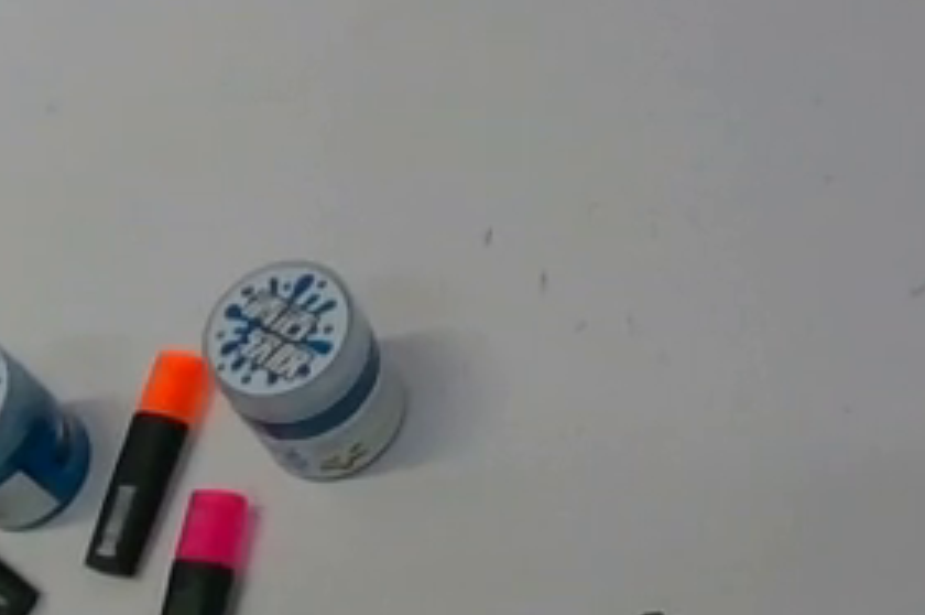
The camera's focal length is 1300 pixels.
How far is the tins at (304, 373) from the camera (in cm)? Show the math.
Actual size ≈ 9.2 cm
Endpoints: (249, 276), (360, 471)
Size in the image = √((360 - 249)² + (471 - 276)²) = 224 px
Distance = focal length · actual size / size in the image = 1300 · 9.2 / 224 = 53.4 cm
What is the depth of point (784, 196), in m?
0.53
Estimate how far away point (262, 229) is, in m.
0.62
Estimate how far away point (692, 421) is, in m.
0.50
